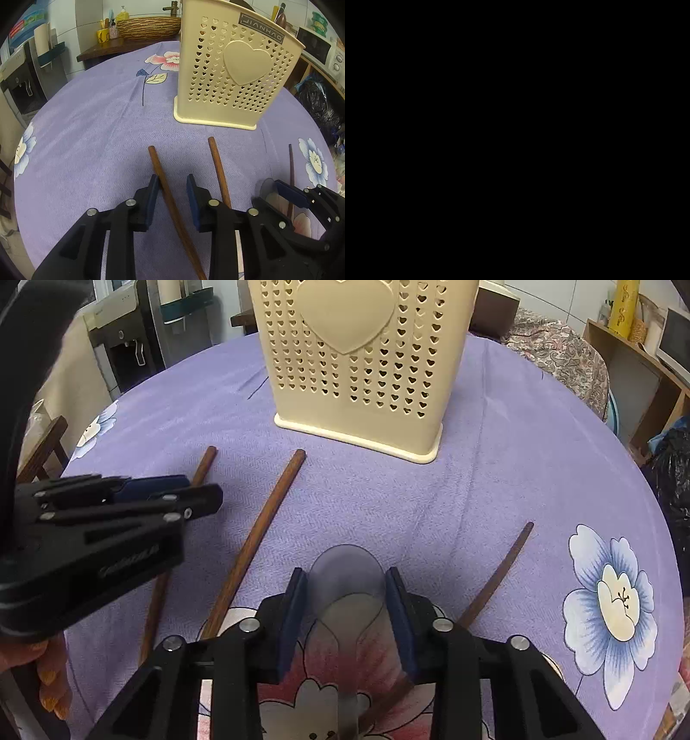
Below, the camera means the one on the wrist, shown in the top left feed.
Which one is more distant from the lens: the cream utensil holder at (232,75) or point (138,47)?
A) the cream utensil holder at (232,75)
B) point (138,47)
B
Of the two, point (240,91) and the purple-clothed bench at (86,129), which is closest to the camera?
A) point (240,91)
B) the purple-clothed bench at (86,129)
A
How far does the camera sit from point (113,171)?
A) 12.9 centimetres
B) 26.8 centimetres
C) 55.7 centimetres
A
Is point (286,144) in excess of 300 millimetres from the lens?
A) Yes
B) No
B
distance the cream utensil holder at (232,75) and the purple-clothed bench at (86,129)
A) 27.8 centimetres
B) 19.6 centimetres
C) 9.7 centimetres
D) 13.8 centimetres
B
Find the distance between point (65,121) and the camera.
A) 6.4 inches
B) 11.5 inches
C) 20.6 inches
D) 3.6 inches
A
